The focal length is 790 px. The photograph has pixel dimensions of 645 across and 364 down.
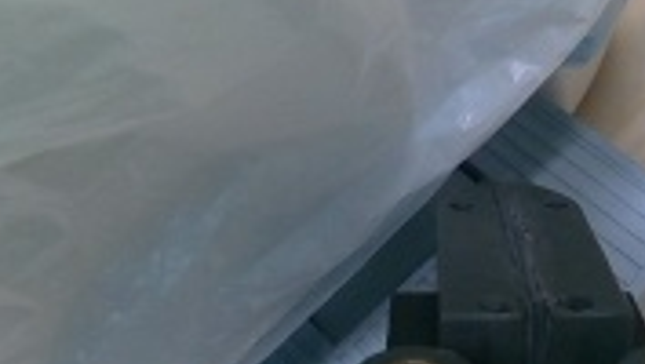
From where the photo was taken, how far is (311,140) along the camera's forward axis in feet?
0.29

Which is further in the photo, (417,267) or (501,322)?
(417,267)

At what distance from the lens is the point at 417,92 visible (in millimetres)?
94

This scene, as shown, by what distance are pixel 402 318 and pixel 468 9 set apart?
0.121 feet

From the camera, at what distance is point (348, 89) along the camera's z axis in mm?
82

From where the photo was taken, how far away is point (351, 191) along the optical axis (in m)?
0.10

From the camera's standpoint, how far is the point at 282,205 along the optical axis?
0.09 meters

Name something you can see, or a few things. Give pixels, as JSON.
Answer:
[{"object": "grey ribbed pedal", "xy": [603, 205]}]

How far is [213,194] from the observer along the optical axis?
88mm

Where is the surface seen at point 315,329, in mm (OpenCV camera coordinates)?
(-1, 21, 111)

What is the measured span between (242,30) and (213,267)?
3.9 cm

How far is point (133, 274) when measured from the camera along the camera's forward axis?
9.0cm

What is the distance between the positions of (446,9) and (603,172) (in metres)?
0.04

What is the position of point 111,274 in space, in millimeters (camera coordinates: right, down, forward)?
(-22, 10, 89)

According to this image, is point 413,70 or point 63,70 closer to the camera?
point 63,70

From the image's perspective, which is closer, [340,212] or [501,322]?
[501,322]

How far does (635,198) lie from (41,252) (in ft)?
0.26

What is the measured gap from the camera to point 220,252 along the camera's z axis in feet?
0.31
